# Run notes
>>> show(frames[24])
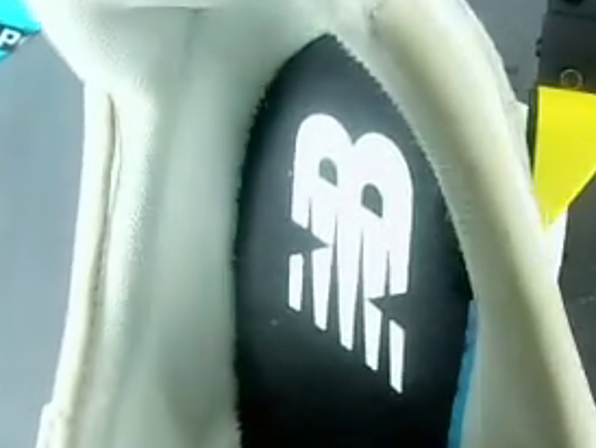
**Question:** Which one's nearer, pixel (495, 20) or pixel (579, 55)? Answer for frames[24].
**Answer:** pixel (579, 55)

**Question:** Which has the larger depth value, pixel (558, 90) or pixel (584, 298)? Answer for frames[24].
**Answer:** pixel (584, 298)

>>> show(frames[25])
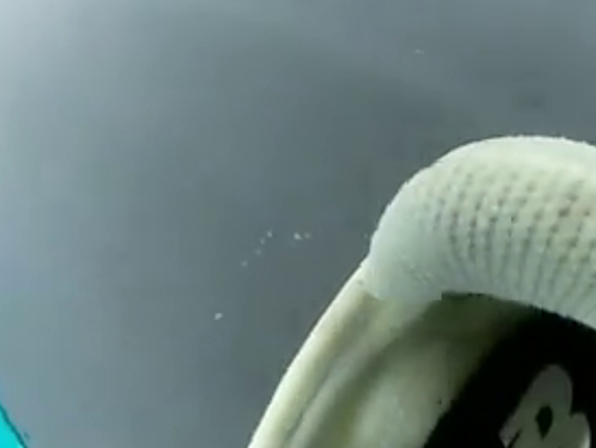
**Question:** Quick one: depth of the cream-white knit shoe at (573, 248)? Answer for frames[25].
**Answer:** 6.1 centimetres

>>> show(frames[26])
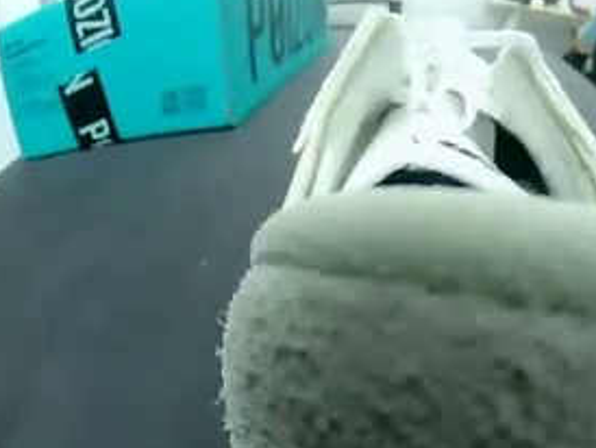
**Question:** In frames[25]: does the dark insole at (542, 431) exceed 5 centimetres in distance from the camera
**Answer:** yes

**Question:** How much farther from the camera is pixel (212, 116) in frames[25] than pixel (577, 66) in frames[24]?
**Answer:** 14.0 centimetres

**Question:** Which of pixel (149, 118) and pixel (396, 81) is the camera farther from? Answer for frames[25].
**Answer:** pixel (149, 118)

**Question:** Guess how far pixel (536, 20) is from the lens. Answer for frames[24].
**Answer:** 12.2 centimetres

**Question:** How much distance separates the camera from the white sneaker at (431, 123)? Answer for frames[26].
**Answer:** 11.9 centimetres

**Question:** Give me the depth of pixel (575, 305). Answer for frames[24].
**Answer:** 10.5 centimetres

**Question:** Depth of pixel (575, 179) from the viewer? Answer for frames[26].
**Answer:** 9.0 centimetres

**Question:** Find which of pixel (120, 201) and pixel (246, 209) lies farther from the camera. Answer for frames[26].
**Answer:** pixel (120, 201)

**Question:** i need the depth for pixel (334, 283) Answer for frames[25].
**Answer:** 15.9 centimetres

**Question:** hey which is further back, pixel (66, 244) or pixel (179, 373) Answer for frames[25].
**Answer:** pixel (66, 244)

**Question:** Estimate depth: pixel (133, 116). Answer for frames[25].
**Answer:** 22.6 centimetres

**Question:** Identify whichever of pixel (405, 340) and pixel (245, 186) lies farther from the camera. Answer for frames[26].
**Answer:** pixel (245, 186)

